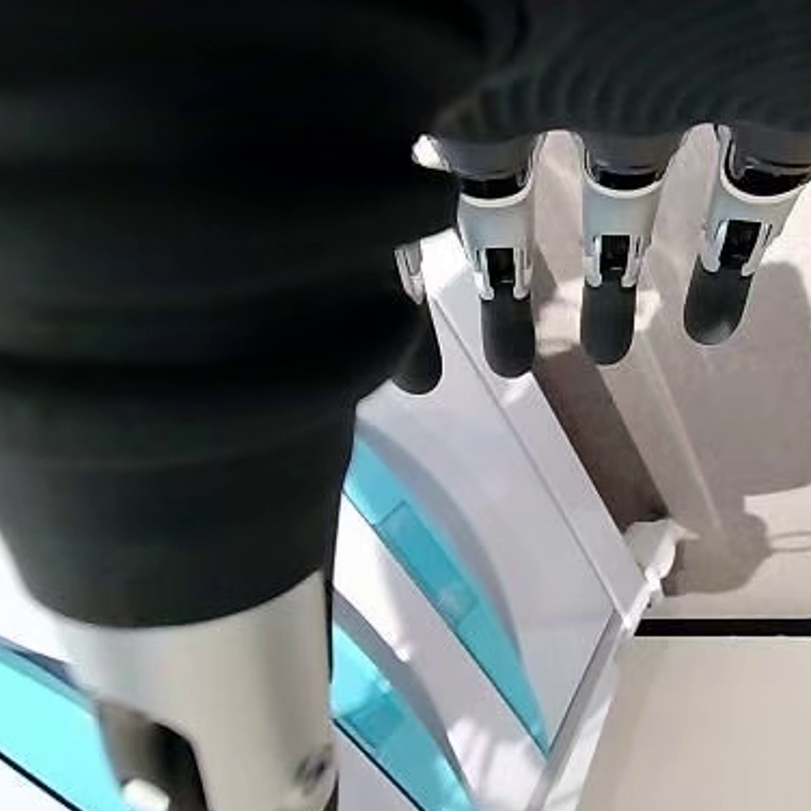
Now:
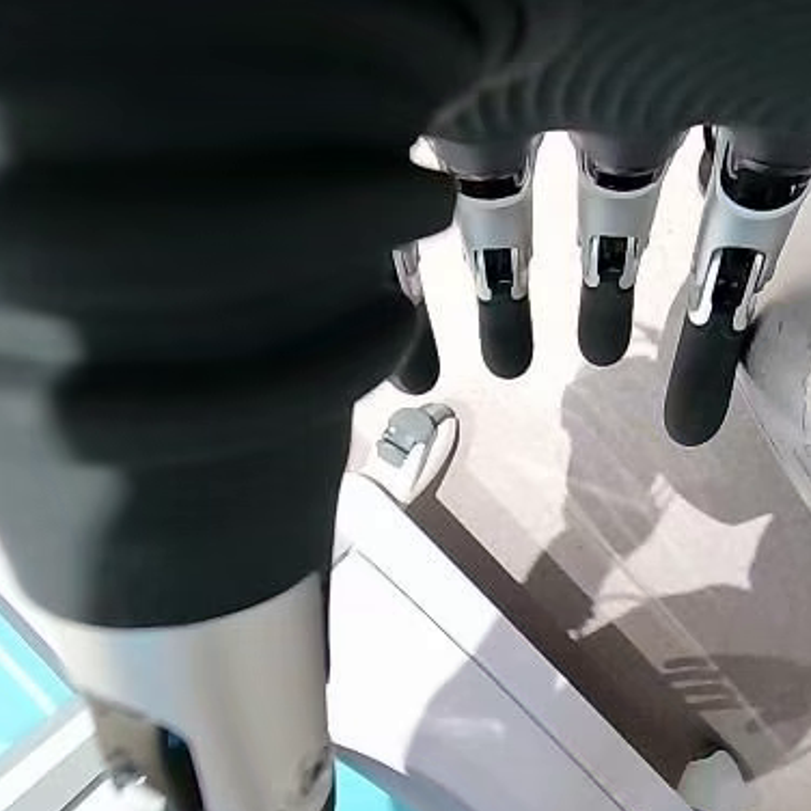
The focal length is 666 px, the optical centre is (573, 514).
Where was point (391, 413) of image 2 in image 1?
hidden
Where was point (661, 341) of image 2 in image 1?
hidden
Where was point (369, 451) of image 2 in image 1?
hidden
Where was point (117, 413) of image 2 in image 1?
on the gripper
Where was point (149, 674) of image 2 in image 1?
on the gripper
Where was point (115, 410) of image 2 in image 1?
on the gripper
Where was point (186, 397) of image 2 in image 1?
on the gripper
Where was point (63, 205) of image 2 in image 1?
on the gripper
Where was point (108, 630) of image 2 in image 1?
on the gripper
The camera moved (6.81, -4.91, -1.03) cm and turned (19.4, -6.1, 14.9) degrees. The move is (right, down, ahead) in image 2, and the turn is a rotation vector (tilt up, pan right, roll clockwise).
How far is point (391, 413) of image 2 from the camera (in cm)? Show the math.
Match in image 1: hidden, so can't triangulate
Depth by eye ~ 70.6 cm
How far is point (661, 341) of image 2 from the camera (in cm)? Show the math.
Match in image 1: hidden, so can't triangulate
Depth by eye ~ 67.6 cm
